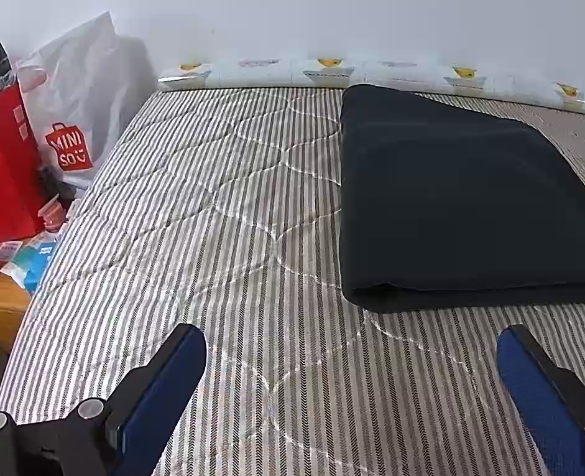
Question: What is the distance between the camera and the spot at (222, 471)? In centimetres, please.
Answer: 22.1 cm

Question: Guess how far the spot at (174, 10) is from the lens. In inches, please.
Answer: 22.8 in

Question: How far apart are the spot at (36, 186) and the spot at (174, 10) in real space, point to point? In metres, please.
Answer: 0.413 m

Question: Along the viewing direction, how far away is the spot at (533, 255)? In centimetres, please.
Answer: 27.4 cm

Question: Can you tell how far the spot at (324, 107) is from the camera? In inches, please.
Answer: 22.8 in

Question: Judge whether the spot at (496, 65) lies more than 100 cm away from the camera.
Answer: no

